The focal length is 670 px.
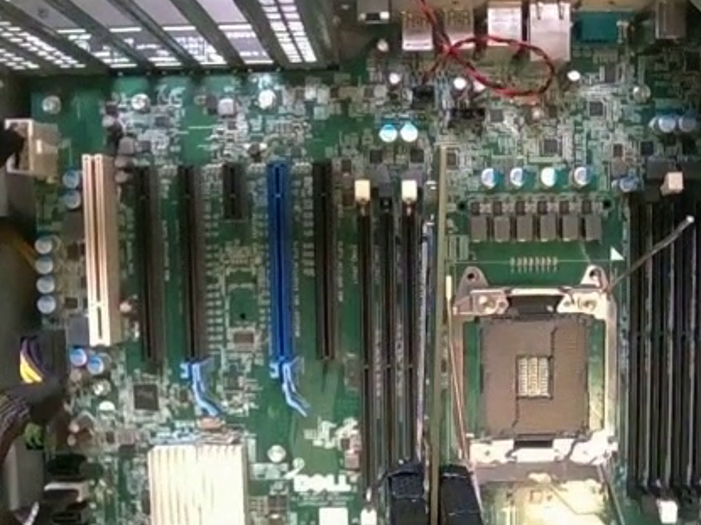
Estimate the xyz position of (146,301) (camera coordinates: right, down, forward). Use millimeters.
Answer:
(-93, 18, 305)

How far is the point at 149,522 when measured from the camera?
31.5 centimetres

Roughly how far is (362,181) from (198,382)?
0.378 feet

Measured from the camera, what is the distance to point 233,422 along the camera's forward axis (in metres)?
0.312

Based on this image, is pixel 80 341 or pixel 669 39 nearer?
pixel 669 39

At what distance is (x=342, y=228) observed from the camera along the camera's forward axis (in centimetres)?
30.6

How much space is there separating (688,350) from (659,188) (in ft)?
0.255

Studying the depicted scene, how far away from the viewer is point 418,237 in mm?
302

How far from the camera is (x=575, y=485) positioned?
0.303 metres

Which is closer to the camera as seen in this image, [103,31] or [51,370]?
[103,31]

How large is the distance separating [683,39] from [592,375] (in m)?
0.158

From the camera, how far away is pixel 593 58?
0.982ft

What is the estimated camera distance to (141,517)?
315mm

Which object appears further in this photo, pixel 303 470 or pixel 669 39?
pixel 303 470

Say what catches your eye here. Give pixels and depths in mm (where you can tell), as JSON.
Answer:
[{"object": "CPU socket", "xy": [534, 378], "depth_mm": 302}, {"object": "ram", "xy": [436, 368]}]

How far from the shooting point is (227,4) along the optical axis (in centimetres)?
22.8

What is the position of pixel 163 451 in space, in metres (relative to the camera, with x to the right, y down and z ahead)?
(-0.085, 0.086, 0.301)

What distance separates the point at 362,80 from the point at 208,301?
124 millimetres
